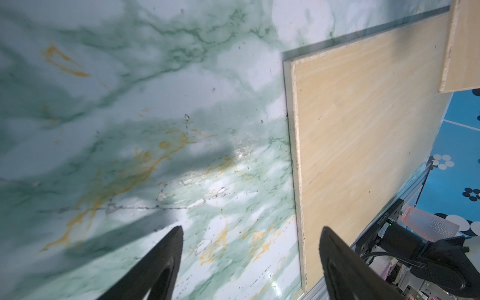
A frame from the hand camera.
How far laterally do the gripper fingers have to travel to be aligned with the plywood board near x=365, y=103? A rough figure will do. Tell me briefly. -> Close to 5 inches to the right.
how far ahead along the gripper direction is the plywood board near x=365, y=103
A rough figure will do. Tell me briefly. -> Roughly 4 inches ahead of the tips.
